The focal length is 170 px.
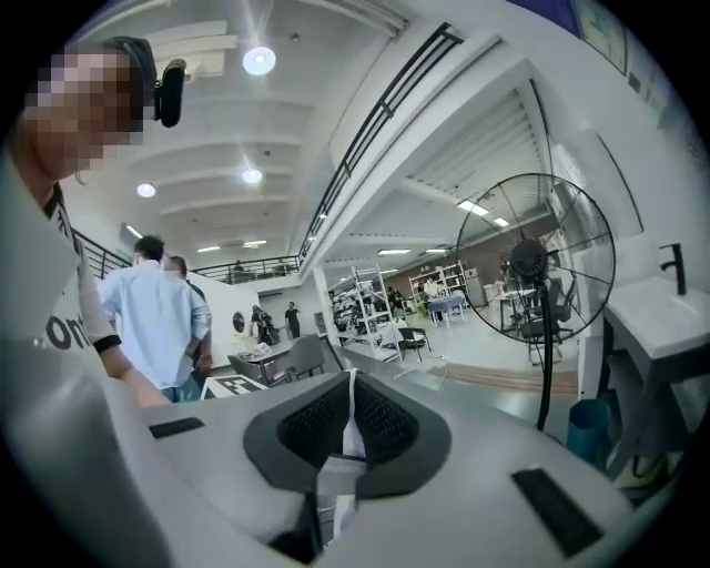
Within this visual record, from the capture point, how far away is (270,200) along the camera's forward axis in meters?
5.696

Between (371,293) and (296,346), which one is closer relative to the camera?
(296,346)

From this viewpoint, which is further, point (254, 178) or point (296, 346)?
point (254, 178)

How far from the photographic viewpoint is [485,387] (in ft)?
4.074

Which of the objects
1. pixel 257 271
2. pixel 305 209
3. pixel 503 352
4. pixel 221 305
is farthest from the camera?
pixel 257 271

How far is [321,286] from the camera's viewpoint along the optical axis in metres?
4.749

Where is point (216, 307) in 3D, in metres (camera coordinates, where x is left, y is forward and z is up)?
(3.539, 3.573, -0.432)

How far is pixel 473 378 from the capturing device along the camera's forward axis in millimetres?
1549

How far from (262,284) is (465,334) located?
22.285ft

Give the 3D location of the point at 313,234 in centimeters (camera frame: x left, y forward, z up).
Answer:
(130.7, 503.5, 177.3)

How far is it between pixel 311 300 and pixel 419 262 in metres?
4.663

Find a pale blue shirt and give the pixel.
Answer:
(155, 317)

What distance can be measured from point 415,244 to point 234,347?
5.866 m

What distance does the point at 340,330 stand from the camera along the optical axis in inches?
176.33

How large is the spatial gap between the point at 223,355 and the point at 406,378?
13.355 ft

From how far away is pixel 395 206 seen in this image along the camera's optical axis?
2913 millimetres

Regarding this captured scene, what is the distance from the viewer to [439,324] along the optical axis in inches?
189.31

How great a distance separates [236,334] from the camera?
3.770 metres
